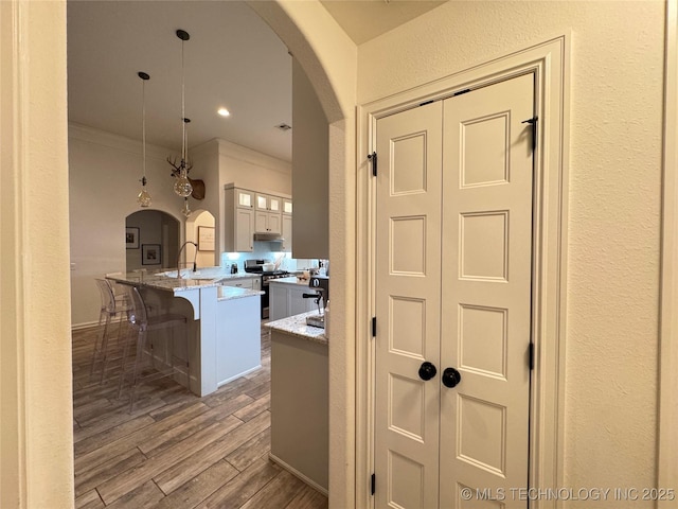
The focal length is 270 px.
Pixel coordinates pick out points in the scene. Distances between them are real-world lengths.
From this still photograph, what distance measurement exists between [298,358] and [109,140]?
19.4ft

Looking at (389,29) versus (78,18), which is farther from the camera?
(78,18)

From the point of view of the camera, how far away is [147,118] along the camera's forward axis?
4.55 metres

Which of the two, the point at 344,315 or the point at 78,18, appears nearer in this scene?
the point at 344,315

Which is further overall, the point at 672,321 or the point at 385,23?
the point at 385,23

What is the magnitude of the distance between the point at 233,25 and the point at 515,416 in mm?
3589

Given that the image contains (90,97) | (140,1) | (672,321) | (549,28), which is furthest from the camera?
(90,97)

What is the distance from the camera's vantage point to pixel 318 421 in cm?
172

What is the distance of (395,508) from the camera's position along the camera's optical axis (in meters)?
1.38

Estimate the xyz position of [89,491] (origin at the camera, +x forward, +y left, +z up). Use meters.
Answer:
(1.71, 1.56, -1.48)

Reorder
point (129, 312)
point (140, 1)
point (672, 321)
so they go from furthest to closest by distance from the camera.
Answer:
point (129, 312) → point (140, 1) → point (672, 321)

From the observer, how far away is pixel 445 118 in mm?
1213

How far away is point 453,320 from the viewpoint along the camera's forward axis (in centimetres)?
120

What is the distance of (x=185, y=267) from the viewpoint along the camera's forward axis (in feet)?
21.7

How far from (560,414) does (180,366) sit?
3364 mm

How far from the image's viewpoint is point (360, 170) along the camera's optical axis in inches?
56.6

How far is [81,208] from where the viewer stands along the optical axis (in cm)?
477

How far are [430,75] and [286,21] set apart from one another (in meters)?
0.67

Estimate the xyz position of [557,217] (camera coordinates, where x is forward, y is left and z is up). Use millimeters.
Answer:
(1000, -798, 133)

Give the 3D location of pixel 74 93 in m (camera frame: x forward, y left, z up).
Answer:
(3.77, 3.63, 2.20)

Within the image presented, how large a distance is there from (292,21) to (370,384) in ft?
5.62

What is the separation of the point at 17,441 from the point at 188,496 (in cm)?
172

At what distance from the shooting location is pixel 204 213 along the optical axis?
771cm
